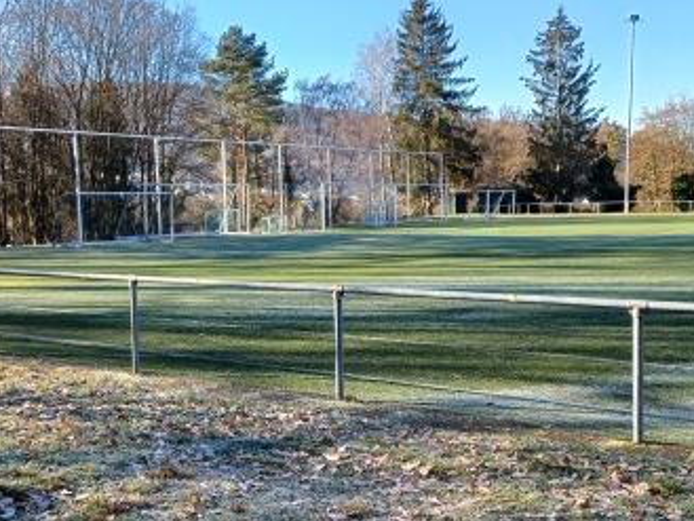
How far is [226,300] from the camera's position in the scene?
51.2ft

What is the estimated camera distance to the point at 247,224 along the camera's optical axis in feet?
152

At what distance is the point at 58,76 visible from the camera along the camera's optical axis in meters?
50.1

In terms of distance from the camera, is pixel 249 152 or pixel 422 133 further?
pixel 422 133

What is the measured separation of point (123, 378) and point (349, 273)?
41.2 ft

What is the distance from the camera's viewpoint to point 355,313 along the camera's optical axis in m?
14.0

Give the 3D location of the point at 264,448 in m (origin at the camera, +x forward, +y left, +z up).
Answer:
(5.85, 0.55, -1.26)

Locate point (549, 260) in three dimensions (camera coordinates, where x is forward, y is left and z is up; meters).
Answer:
(23.56, -5.30, 0.00)

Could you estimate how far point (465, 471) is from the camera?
534cm

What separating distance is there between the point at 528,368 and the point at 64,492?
18.8 ft

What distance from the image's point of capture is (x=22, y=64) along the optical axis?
1915 inches

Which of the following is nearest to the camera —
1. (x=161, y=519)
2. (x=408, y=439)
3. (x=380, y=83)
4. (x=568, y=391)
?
(x=161, y=519)

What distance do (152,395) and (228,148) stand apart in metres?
52.9

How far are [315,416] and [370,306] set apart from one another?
26.4 ft

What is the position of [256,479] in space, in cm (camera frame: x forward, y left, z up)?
(515, 54, -129)

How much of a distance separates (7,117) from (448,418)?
4649 cm

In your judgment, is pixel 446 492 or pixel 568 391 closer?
pixel 446 492

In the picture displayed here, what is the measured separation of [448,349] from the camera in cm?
1059

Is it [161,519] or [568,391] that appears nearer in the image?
[161,519]

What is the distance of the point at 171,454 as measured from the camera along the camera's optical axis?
18.5 feet

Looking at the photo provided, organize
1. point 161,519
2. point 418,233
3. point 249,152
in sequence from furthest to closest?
point 249,152
point 418,233
point 161,519

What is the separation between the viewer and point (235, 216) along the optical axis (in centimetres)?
4754

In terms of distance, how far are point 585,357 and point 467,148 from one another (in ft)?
221
